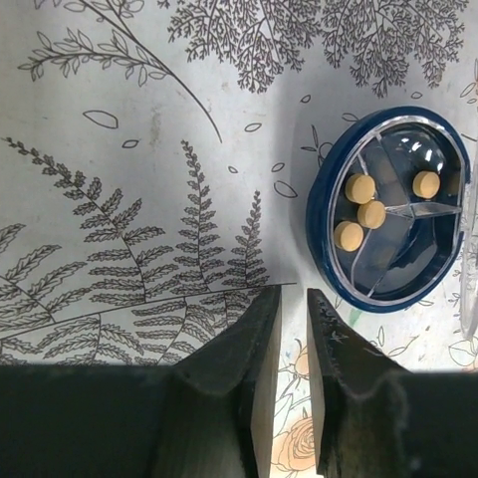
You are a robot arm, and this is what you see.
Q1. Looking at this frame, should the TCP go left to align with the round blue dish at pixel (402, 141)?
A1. no

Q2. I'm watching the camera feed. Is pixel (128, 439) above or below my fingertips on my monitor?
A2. below

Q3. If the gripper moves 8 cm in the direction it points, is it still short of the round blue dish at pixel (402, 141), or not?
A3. no

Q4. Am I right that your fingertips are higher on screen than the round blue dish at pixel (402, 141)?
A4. no

